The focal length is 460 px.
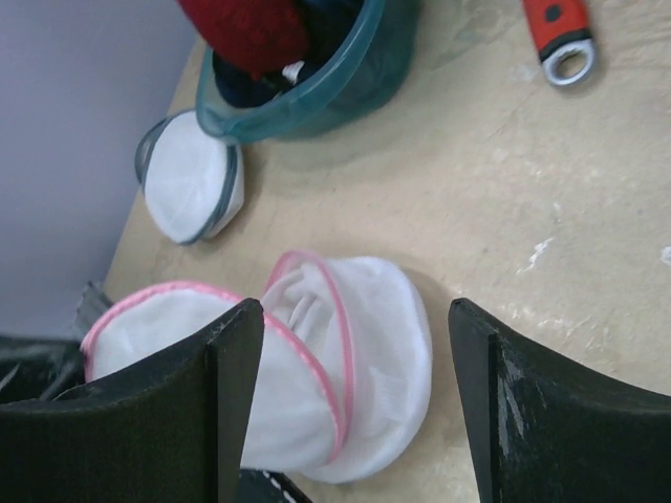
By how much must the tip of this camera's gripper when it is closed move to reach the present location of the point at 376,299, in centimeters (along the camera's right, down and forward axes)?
(2.1, 1.4, 15.5)

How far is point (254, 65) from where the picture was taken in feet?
1.375

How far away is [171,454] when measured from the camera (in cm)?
7.9

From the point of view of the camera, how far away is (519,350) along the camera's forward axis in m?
0.094

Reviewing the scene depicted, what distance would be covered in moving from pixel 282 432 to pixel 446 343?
122mm

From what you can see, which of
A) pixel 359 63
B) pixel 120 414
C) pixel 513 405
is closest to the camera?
pixel 120 414

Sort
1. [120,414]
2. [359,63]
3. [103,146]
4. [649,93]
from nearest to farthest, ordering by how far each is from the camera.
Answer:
[120,414] → [649,93] → [359,63] → [103,146]

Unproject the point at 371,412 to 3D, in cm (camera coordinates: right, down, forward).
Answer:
(2.3, 10.0, 28.1)

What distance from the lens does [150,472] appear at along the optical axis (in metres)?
0.071

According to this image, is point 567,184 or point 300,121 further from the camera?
point 300,121

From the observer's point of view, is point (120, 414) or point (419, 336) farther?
point (419, 336)

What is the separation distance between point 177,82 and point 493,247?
700 mm

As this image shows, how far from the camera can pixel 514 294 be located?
0.281 m

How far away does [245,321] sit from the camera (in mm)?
126

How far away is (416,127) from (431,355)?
193 mm

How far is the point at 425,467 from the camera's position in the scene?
292mm

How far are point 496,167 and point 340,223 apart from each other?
0.147 m

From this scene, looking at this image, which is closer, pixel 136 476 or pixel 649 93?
pixel 136 476

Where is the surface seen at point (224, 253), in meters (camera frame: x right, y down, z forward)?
(-0.126, 0.002, 0.528)

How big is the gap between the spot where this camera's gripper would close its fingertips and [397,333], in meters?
0.146

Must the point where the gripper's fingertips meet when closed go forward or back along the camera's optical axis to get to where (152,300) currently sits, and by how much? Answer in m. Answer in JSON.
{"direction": "forward", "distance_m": 0.104}

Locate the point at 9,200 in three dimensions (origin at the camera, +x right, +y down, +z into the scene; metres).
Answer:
(-0.482, -0.075, 0.698)

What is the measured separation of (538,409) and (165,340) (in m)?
0.218

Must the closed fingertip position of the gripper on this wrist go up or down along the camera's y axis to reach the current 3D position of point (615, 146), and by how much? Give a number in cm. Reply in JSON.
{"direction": "up", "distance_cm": 8.0}

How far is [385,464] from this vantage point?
0.283 meters

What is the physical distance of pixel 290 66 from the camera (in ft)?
1.349

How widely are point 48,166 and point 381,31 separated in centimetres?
59.8
